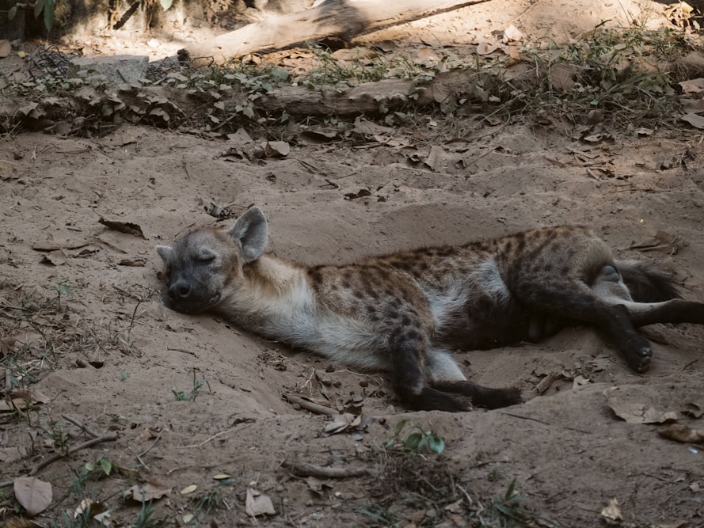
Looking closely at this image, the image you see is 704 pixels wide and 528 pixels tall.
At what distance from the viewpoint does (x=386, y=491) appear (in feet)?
9.37

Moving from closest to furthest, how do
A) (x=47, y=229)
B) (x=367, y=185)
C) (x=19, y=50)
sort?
1. (x=47, y=229)
2. (x=367, y=185)
3. (x=19, y=50)

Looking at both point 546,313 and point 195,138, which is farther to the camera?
point 195,138

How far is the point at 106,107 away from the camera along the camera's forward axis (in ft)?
21.6

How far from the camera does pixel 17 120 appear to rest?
6446mm

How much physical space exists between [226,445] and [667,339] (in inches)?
103

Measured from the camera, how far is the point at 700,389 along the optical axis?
11.2 feet

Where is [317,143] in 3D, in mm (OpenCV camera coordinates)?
(-272, -963, 6654)

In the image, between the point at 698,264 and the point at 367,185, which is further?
the point at 367,185

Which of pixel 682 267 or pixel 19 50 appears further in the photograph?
pixel 19 50

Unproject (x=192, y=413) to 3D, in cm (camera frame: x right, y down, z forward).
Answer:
(-65, 61, 337)

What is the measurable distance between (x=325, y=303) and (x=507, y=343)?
114 centimetres

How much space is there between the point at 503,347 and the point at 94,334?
240 centimetres

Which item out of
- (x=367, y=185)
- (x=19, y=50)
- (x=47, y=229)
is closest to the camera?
(x=47, y=229)

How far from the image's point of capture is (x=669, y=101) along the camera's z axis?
6.68 meters

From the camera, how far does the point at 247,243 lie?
5.07 meters

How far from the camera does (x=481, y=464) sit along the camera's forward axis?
2.98m

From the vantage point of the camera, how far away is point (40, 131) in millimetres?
6490

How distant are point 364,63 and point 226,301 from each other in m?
3.42

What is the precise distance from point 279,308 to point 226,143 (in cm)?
207

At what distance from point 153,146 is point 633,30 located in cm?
442

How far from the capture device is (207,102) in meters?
6.83

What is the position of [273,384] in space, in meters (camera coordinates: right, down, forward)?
(-0.40, 0.62, 4.25)
